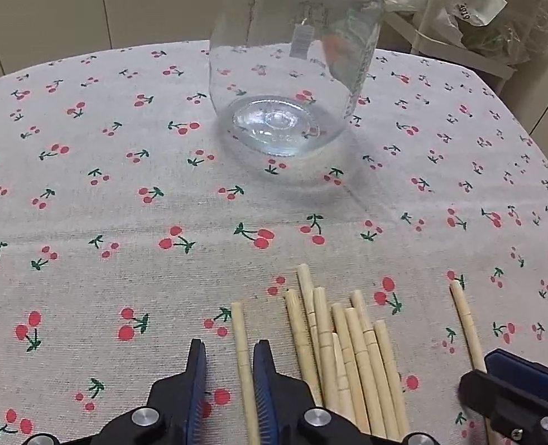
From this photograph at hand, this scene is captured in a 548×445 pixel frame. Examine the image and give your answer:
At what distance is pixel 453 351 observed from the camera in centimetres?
14.1

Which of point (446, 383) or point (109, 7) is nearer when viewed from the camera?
point (446, 383)

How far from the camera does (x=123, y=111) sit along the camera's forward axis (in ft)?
0.664

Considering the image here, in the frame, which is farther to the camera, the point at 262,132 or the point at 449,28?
the point at 449,28

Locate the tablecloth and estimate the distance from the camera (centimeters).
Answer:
(92,214), 15.3 centimeters

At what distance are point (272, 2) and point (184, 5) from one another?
0.836 meters

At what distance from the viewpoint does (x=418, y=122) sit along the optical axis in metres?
0.246

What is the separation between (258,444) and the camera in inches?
4.18

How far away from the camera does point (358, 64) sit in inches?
6.14

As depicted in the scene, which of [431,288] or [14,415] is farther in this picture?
[431,288]

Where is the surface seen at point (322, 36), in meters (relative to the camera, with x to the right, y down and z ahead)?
(0.024, -0.083, 0.136)

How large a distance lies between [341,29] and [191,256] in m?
0.124

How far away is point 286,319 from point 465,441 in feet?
0.341

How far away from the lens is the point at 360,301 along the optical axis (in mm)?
146

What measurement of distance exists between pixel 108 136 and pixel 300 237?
0.421 feet

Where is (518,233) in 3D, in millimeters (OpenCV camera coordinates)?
(172, 1, 197)

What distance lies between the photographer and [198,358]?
0.110 m

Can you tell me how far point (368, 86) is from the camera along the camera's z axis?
0.263 metres
